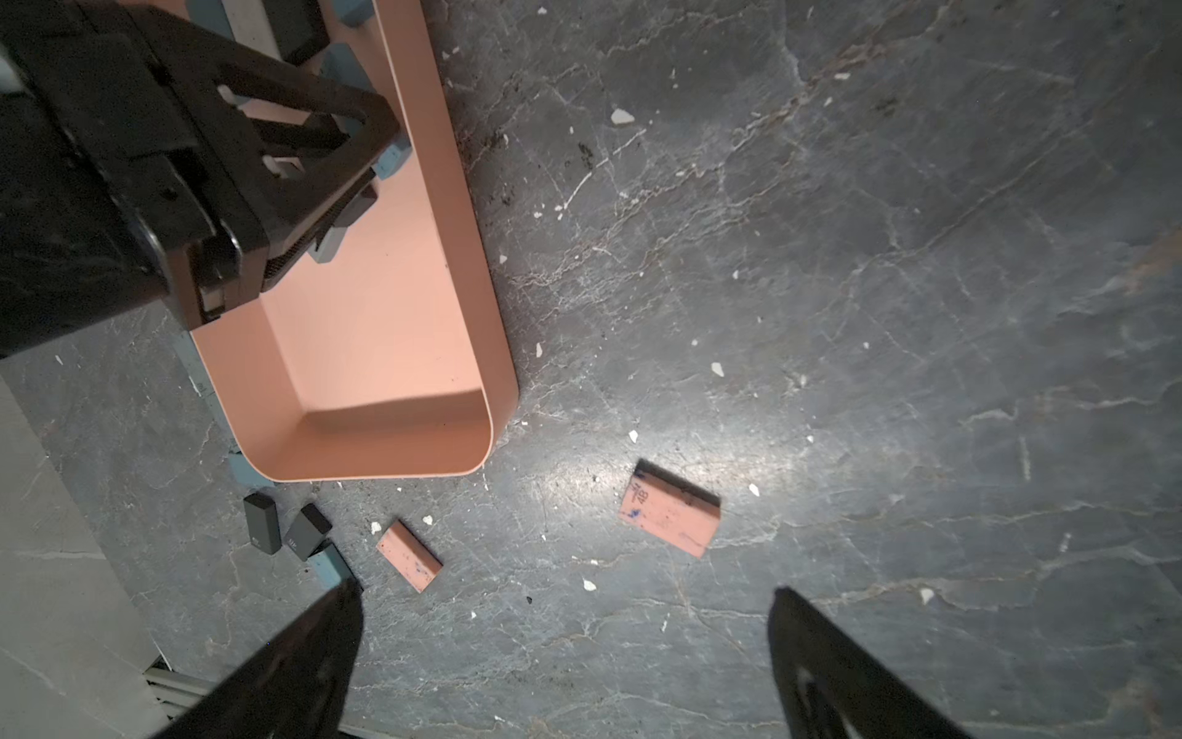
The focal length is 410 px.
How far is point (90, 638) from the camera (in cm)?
52.6
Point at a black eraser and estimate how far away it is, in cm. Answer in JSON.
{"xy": [309, 527], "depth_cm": 31.4}
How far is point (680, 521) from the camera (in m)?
0.204
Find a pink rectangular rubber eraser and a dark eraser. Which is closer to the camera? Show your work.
Pink rectangular rubber eraser: at (662, 509), depth ≈ 20.6 cm
Dark eraser: at (260, 506), depth ≈ 33.1 cm
Depths: 20.6 < 33.1
Answer: pink rectangular rubber eraser
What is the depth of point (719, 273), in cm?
17.3
